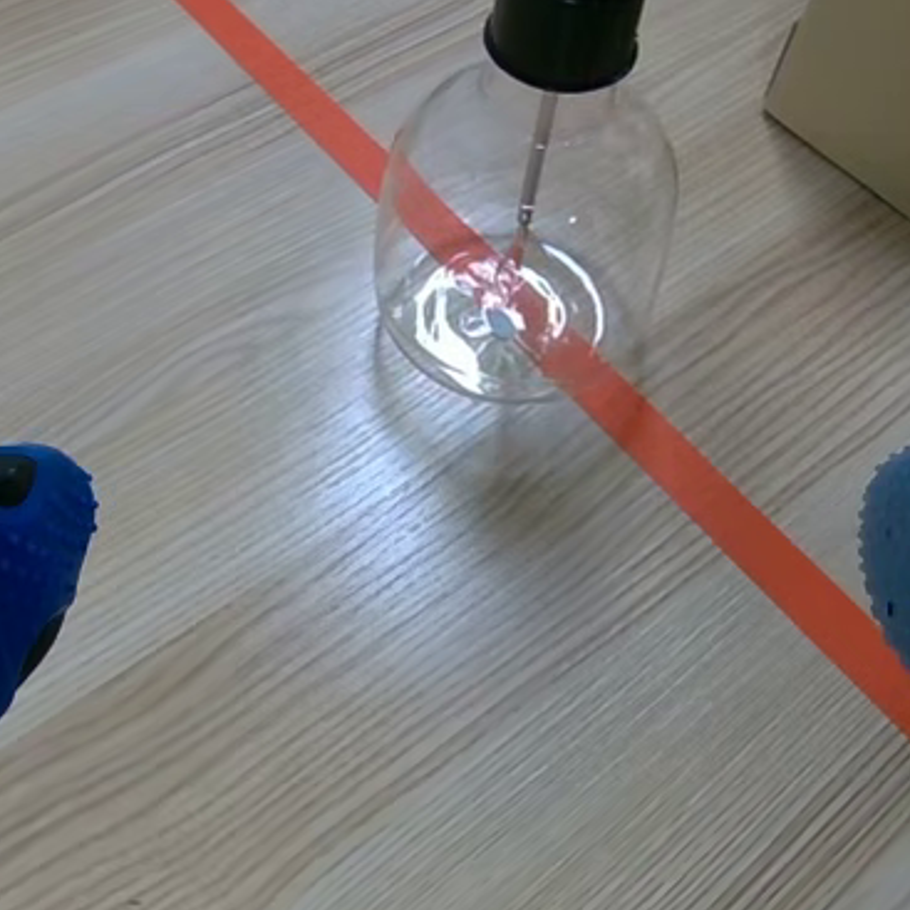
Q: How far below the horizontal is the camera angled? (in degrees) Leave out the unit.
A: 61
